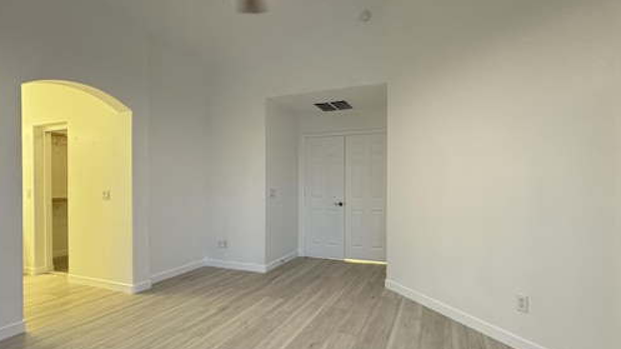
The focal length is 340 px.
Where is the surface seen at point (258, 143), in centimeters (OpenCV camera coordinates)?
(-75, -43, 477)

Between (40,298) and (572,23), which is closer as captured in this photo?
(572,23)

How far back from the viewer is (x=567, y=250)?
2.18 m

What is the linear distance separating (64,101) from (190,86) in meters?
1.52

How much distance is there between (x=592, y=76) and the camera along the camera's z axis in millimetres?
2114

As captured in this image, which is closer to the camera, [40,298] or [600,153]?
[600,153]

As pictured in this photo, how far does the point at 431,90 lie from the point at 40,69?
3499mm

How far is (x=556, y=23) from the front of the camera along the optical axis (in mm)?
2308

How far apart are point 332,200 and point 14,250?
4.09 meters

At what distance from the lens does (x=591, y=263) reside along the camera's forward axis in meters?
2.07

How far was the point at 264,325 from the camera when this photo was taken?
2.86 meters

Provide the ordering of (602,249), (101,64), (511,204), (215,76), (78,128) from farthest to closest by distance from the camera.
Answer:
(215,76) → (78,128) → (101,64) → (511,204) → (602,249)

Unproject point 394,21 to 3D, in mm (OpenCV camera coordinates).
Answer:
(930, -1696, 3899)

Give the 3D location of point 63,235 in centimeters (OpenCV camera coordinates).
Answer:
(-427, 106, 567)

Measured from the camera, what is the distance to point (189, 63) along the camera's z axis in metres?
4.74

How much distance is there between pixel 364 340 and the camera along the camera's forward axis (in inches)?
102

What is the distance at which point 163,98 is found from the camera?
14.1ft

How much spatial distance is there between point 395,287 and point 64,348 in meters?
3.15

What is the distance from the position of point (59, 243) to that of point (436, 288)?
19.8ft

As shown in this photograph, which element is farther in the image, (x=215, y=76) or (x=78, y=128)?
(x=215, y=76)

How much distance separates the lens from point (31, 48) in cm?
278

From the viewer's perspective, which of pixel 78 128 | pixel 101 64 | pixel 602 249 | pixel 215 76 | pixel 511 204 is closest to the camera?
pixel 602 249

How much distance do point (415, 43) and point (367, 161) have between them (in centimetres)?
220
